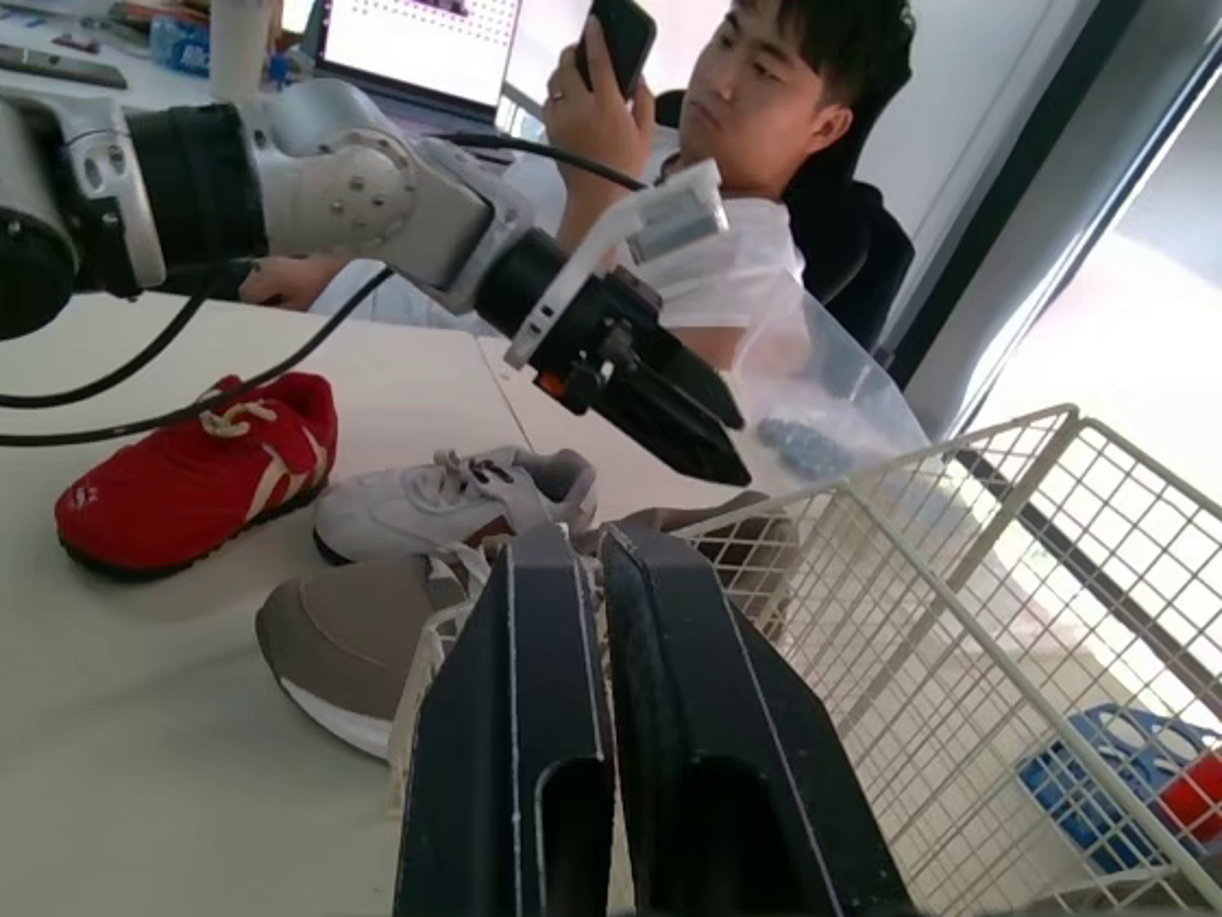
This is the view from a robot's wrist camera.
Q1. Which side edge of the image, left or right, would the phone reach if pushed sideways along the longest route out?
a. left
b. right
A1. b

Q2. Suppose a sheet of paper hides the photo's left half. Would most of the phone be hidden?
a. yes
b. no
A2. a

